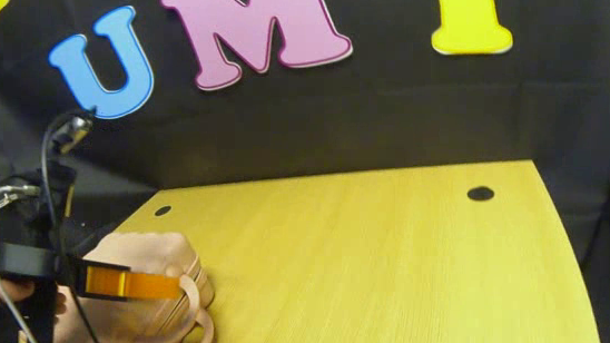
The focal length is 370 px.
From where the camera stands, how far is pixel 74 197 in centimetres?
98.1

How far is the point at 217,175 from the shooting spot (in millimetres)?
953

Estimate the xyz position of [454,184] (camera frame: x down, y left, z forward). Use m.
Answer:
(0.023, -0.313, 0.701)

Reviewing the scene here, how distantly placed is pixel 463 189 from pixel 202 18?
0.676 meters

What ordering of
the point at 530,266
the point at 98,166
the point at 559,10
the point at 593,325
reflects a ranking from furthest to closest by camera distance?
the point at 98,166 > the point at 559,10 > the point at 530,266 > the point at 593,325

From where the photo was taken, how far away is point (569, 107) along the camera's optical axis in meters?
0.590

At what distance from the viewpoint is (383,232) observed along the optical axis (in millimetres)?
624

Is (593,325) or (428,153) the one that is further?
(428,153)

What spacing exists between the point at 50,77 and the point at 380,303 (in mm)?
1060

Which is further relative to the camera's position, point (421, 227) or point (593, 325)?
point (421, 227)

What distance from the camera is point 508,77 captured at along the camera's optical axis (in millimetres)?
605

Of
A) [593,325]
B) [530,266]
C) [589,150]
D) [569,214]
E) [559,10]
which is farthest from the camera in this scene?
[569,214]

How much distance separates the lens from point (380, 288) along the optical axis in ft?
1.624

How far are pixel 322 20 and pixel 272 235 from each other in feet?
1.639

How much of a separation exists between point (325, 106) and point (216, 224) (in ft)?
1.321

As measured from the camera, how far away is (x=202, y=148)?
35.36 inches

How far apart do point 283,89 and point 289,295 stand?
47.4cm

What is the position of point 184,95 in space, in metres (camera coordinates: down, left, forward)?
(-0.213, 0.284, 0.801)

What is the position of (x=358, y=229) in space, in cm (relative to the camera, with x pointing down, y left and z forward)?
(12.3, -10.1, 65.3)

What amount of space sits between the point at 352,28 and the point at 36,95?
0.915 metres

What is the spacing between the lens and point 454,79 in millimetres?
642

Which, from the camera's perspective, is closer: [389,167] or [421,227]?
[421,227]

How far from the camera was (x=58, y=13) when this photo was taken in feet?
2.296
